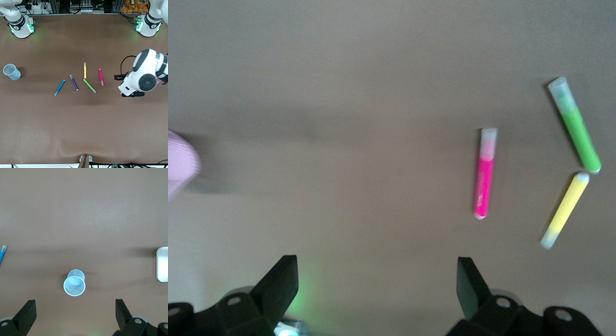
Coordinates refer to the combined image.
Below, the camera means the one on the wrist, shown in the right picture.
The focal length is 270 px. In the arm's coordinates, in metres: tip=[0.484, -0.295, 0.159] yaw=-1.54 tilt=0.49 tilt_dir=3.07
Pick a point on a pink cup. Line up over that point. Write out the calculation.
Pink cup: at (180, 164)
Spot straight below the gripper: (391, 143)
Gap right in the picture ≈ -0.253 m
Gap up in the picture ≈ -0.021 m
Picture right, in the arm's axes = (cos(yaw), sin(yaw)) = (cos(-1.54), sin(-1.54)) = (0.031, -1.000)
Picture up, in the arm's axes = (-sin(yaw), cos(yaw)) = (1.000, 0.031)
Move = gap right × picture right + gap up × picture up = -0.253 × (0.031, -1.000) + (-0.021) × (1.000, 0.031) = (-0.029, 0.252) m
Target = tip + move = (0.484, -0.295) + (-0.029, 0.252) = (0.455, -0.043) m
Distance to move = √((-0.029)² + 0.252²) = 0.254 m
Lined up before the move (within 0.02 m)? 0.254 ≥ 0.02, so no
